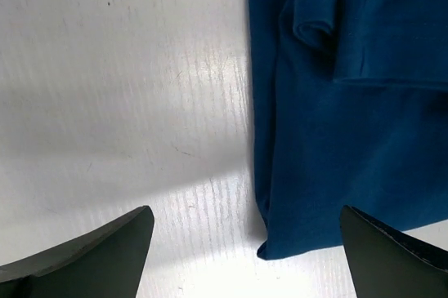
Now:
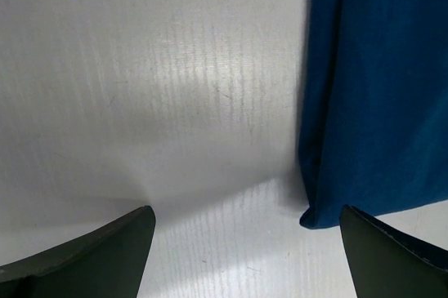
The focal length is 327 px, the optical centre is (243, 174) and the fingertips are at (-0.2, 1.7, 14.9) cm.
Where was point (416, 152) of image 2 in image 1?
[357, 197]
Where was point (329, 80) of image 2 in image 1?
[272, 137]
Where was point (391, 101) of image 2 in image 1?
[326, 153]
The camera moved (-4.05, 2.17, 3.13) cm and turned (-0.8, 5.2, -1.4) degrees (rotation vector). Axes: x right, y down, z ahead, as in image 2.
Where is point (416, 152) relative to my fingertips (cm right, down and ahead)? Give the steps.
Match in image 1: (357, 197)
Lens distortion: small
Without the rotation = (357, 197) rotated by (0.8, -5.2, 1.4) degrees = (324, 194)
Shift in x = 324 − 416 = -92 px
Pixels from centre = 324 − 243 = 81 px
Depth = (focal length × move right − pixels from centre × move ahead) / shift = (327 × (-4.05) − 81 × 3.13) / (-92) = (-1324.35 − 253.53) / (-92) = -1577.88 / (-92) = 17.2 cm
Right of the camera ≈ 9.3 cm
Down from the camera ≈ -1.2 cm
Offset = (right, down, depth) − fingertips = (9.3, -1.2, 17.2) − (-0.2, 1.7, 14.9) = (9.5, -2.9, 2.3) cm
Between the fingers? no
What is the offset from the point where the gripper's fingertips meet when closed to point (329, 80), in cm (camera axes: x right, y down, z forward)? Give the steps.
Match in image 1: (272, 137)
Lens distortion: small
Without the rotation = (272, 137) rotated by (0.8, -5.2, 1.4) degrees = (243, 133)
Shift in x = 243 − 329 = -86 px
Pixels from centre = 243 − 243 = 0 px
Depth = (focal length × move right − pixels from centre × move ahead) / shift = (327 × (-4.05) − 0 × 3.13) / (-86) = (-1324.35 − 0) / (-86) = -1324.35 / (-86) = 15.4 cm
Right of the camera = (x − centre x) × depth / focal length = (329 − 243) × 15.4 / 327 = 4.1 cm
Down from the camera = (y − centre y) × depth / focal length = (80 − 174) × 15.4 / 327 = -4.4 cm
Offset = (right, down, depth) − fingertips = (4.1, -4.4, 15.4) − (-0.2, 1.7, 14.9) = (4.3, -6.1, 0.5) cm
Between the fingers? no
